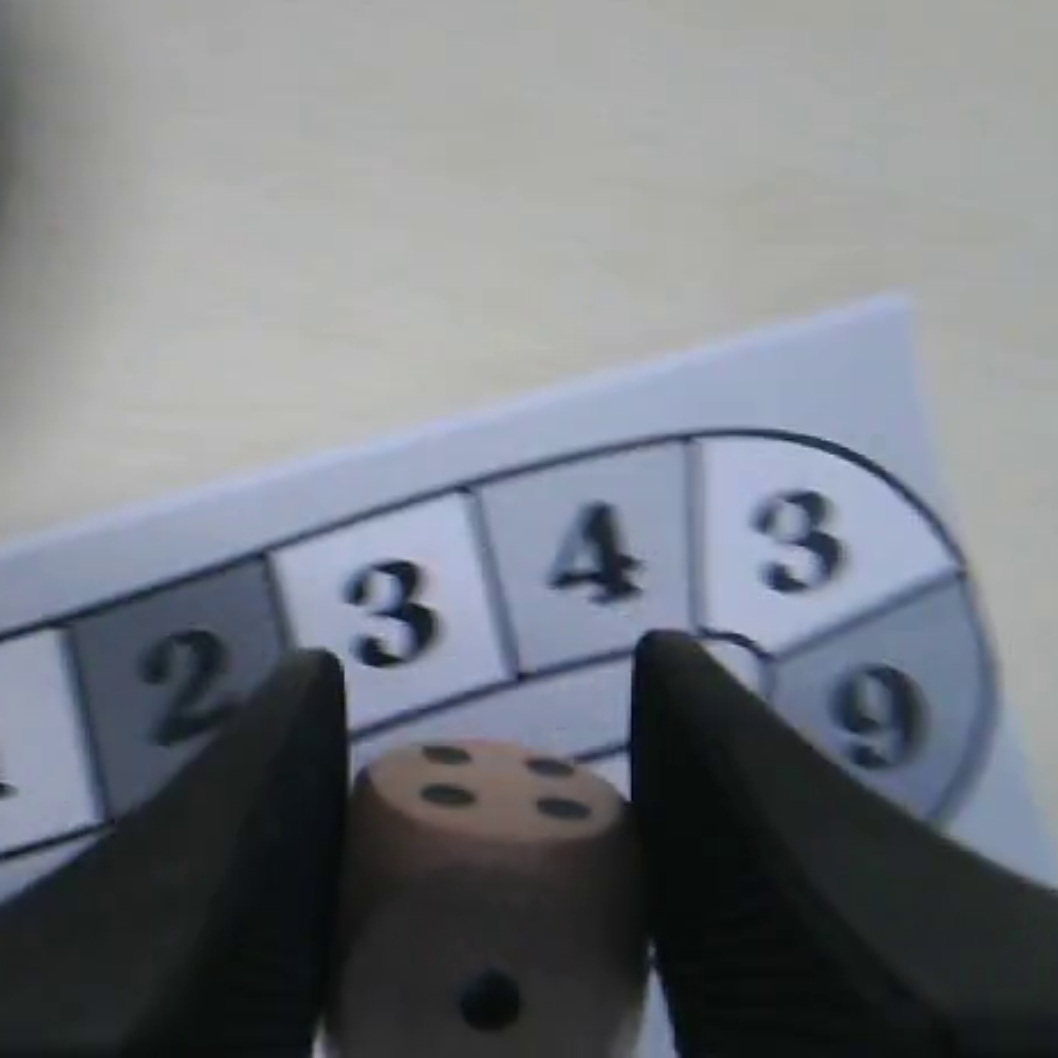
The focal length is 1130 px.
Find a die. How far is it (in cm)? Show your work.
Location: (487, 896)
Edge pixels: (343, 898), (641, 898)
Size in pixels = 641 - 343 = 298 px
Actual size ~ 2.7 cm
Depth = focal length * actual size / size in pixels = 1130 * 2.7 / 298 = 10.2 cm
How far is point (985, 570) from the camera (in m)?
0.25
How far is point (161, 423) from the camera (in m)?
0.25
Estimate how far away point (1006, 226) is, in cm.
25.9
